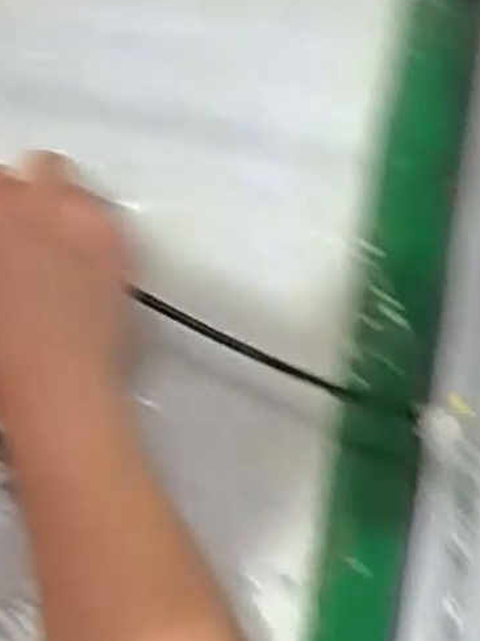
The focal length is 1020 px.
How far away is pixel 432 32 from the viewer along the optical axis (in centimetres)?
60.7

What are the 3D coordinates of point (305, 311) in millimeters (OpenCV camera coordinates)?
(32, -4, 495)

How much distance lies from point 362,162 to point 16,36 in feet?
0.661

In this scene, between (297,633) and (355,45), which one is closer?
(297,633)

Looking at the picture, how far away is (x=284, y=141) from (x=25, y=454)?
23.5 cm

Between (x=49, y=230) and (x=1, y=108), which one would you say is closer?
(x=49, y=230)

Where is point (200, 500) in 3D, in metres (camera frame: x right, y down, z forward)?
(-0.017, 0.078, 0.431)

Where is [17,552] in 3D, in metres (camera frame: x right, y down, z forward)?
(-0.093, 0.097, 0.419)

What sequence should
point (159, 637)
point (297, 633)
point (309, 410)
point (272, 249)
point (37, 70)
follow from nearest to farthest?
point (159, 637) → point (297, 633) → point (309, 410) → point (272, 249) → point (37, 70)

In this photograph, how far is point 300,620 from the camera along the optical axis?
0.414 metres

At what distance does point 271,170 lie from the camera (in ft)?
1.770

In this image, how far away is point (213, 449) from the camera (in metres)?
0.444

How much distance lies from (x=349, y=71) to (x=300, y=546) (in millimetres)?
281

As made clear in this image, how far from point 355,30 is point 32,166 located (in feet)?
0.739

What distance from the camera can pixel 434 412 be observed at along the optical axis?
423 millimetres

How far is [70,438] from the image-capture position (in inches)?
15.85

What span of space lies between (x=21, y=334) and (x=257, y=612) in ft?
0.489

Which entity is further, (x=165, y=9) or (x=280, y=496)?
(x=165, y=9)

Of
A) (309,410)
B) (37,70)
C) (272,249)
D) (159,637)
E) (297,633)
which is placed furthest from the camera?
(37,70)

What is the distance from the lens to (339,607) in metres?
0.421

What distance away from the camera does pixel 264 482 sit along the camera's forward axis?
1.448 ft

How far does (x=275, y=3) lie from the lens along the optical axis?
604 millimetres

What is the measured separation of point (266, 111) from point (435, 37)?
0.119 metres
